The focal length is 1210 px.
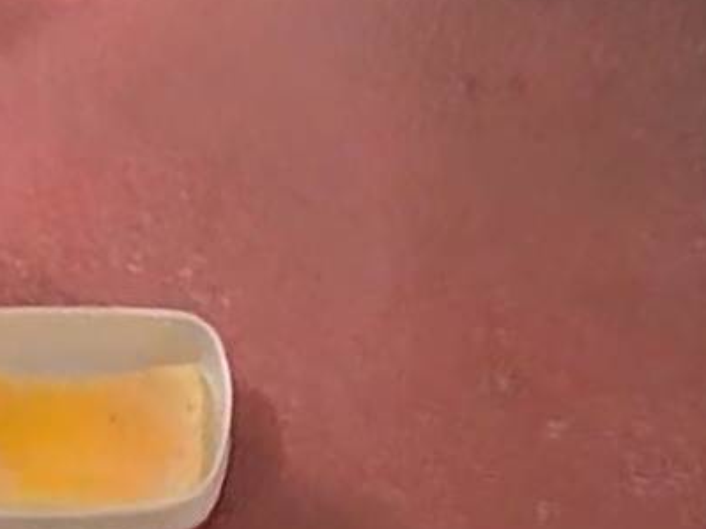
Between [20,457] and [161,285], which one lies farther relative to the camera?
[161,285]

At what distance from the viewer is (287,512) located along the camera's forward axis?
0.449 metres

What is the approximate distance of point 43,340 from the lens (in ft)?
1.508

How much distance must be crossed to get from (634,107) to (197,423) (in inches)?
10.89

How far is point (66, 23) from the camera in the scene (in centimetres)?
60.1

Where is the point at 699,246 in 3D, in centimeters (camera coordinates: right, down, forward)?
(15.3, -0.8, 53.2)

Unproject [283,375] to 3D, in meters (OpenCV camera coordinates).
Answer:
(-0.027, 0.044, 0.482)

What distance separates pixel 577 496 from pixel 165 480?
15.5cm

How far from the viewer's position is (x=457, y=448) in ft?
1.542

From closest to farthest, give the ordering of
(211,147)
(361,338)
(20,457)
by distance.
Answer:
(20,457), (361,338), (211,147)

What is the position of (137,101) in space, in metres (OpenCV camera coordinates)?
(-0.102, -0.077, 0.572)

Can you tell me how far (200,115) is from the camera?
571 millimetres

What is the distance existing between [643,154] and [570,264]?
0.081 meters

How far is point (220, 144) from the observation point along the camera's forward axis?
1.846 feet

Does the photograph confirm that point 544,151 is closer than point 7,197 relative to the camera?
No

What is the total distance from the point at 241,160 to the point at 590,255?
163mm

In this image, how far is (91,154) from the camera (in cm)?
54.6

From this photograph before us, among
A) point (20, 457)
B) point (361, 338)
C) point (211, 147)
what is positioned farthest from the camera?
point (211, 147)

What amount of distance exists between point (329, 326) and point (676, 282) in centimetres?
15.1

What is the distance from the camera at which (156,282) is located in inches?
19.86

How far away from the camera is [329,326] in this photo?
1.644 ft

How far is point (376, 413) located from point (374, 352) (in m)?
0.029

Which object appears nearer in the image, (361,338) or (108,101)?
(361,338)
